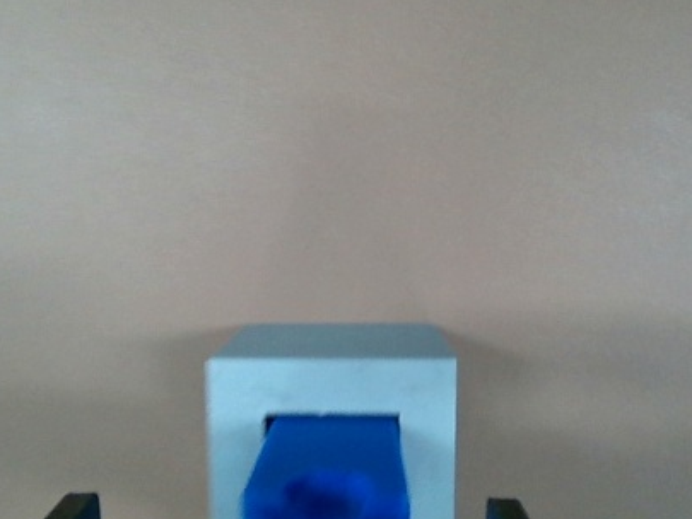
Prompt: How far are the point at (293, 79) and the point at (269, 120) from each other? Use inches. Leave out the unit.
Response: 0.9

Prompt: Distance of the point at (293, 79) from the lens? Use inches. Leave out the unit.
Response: 12.2

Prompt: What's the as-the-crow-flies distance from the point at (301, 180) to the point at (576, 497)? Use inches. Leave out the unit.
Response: 8.0

